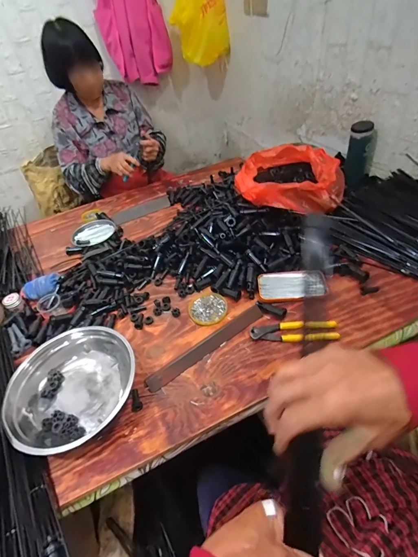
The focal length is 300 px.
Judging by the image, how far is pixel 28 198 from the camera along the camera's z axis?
1.78 metres

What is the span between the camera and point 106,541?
0.90 metres

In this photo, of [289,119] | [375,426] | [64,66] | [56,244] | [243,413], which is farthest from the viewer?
[289,119]

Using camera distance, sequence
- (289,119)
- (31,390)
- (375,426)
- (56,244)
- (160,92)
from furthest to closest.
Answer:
(160,92)
(289,119)
(56,244)
(31,390)
(375,426)

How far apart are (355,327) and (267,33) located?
3.840ft

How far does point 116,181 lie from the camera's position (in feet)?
4.71

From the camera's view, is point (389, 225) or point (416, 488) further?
point (389, 225)

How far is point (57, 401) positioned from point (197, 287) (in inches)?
14.27

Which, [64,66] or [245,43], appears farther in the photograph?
[245,43]

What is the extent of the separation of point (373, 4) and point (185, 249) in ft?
2.50

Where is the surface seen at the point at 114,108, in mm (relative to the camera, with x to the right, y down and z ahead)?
(-403, -725, 1282)

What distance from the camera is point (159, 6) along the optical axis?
1475 mm

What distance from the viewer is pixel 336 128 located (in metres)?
1.04

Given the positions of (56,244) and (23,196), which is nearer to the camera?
(56,244)

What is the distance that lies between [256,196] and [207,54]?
1.17m

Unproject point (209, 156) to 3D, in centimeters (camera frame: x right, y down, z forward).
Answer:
(0.1, -84.3, 207.1)

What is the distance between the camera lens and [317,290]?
2.122ft

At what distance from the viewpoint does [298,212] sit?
0.78m

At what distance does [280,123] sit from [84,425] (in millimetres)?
1320

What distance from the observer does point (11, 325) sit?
0.70 m

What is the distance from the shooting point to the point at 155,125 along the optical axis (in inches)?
75.87

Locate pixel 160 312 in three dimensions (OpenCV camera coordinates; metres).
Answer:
(-0.108, 0.077, 0.670)

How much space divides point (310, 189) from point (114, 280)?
1.782 ft
